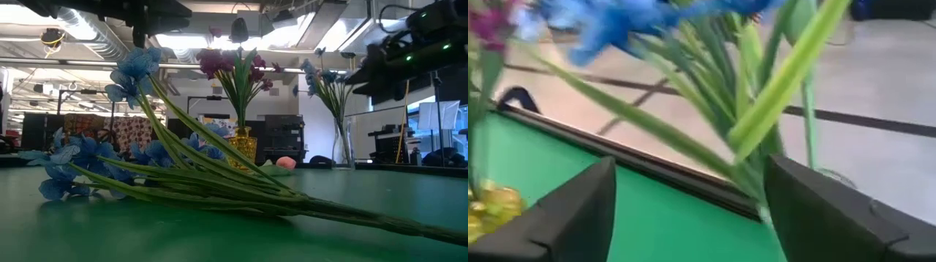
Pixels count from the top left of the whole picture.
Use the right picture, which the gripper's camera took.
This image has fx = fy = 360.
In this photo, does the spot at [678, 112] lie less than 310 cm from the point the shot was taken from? yes
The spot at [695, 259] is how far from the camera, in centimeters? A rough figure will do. 33
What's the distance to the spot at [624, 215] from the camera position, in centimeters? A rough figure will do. 38
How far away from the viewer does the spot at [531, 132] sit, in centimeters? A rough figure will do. 56
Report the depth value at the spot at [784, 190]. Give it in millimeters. 95
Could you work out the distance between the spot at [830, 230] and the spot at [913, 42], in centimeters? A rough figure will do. 246
